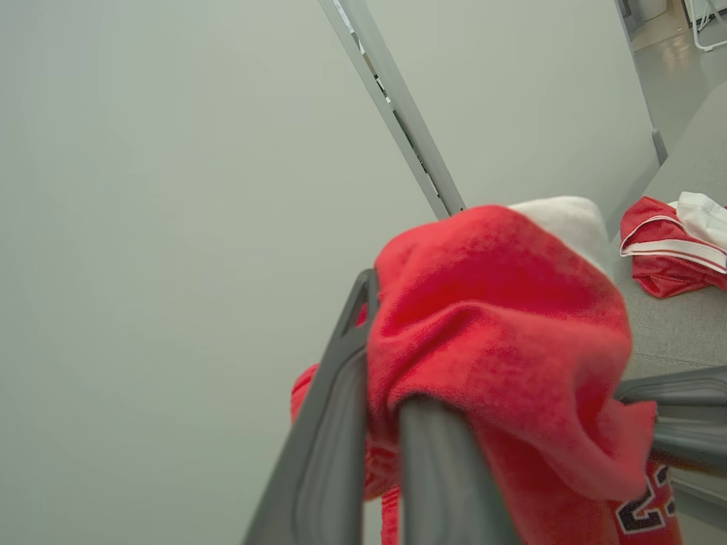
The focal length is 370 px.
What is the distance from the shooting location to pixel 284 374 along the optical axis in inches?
22.70

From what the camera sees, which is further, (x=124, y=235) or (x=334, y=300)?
(x=334, y=300)

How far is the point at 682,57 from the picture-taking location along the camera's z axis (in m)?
2.167

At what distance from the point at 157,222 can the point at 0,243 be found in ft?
0.514

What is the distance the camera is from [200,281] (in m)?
0.505

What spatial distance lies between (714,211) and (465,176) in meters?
0.407

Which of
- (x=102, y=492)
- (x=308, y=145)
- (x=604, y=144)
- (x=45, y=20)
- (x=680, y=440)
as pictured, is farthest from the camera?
(x=604, y=144)

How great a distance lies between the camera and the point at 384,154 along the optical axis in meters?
0.657

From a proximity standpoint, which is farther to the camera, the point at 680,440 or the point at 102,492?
the point at 102,492

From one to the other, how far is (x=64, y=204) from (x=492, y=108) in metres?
0.768

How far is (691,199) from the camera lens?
46.1cm

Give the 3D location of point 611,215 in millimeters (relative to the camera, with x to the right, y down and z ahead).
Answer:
(695, -160, 1026)

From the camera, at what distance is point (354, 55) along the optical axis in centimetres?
62.0

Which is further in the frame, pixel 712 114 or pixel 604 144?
pixel 604 144

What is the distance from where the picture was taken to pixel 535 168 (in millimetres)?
862

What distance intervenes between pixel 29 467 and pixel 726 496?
0.830 m

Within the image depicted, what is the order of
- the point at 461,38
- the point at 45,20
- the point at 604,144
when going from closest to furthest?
the point at 45,20, the point at 461,38, the point at 604,144

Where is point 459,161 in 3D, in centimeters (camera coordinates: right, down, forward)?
(19.3, -22.3, 74.8)

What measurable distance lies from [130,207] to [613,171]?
1166 millimetres

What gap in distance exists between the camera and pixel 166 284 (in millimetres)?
482

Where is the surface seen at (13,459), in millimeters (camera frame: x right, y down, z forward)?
(-389, 208, 403)

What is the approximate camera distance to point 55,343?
42.1 centimetres

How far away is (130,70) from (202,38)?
4.10 inches
